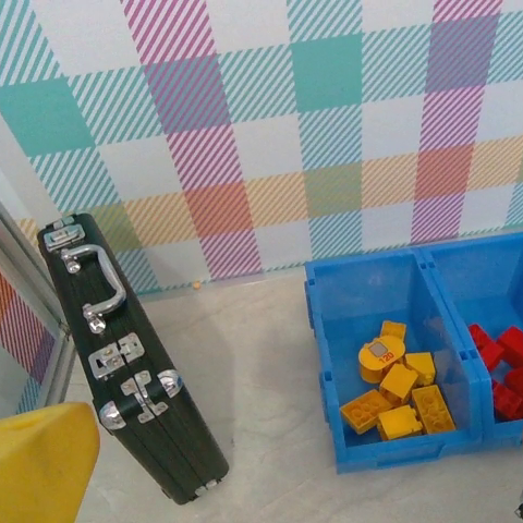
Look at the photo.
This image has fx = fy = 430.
Prompt: If you set the black latched case @ <142, 400> next to the orange-yellow brick @ <362, 411> on a table, which would be smaller?
Response: The orange-yellow brick.

Prompt: Seen from the wrist camera, is moving the orange-yellow brick @ <362, 411> toward the black latched case @ <142, 400> a move to the right or to the left?
Response: Left.

Prompt: versus the black latched case @ <142, 400>, is the orange-yellow brick @ <362, 411> farther or closer in camera depth?
Response: Farther.

